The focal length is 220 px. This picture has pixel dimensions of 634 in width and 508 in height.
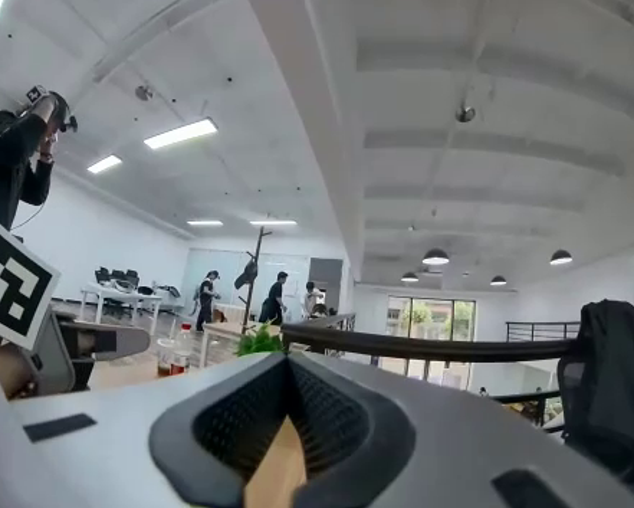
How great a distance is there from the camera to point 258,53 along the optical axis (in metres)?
1.856

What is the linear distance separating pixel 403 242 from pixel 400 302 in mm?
1816

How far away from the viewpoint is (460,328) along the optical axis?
624.5 centimetres

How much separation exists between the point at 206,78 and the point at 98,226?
188.06 inches

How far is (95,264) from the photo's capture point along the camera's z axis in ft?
12.482

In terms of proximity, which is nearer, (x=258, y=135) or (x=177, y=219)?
(x=258, y=135)

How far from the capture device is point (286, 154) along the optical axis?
3.710 metres

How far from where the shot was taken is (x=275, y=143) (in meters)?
3.425

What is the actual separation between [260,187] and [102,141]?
3.786m

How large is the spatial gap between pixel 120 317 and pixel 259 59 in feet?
17.632

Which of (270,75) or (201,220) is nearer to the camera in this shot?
(270,75)

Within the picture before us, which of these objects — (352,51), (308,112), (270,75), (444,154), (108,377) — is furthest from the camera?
(444,154)

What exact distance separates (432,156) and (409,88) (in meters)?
1.363

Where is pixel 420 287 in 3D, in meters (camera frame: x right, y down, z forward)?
(3.234, 1.030, 6.602)

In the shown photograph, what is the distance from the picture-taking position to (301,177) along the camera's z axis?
441.3 centimetres

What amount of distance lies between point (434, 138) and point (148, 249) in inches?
289.70

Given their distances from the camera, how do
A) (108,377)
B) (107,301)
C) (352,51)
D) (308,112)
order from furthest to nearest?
(107,301) > (352,51) > (308,112) > (108,377)

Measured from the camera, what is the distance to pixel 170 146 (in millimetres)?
3437

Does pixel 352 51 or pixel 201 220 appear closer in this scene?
pixel 352 51

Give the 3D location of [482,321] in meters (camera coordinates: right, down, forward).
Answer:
(5.266, 2.128, 6.083)

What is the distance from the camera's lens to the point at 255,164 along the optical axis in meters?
4.066

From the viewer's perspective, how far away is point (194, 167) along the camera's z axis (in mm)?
4195

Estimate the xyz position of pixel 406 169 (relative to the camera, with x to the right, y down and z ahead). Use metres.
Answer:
(1.631, -1.509, 3.719)
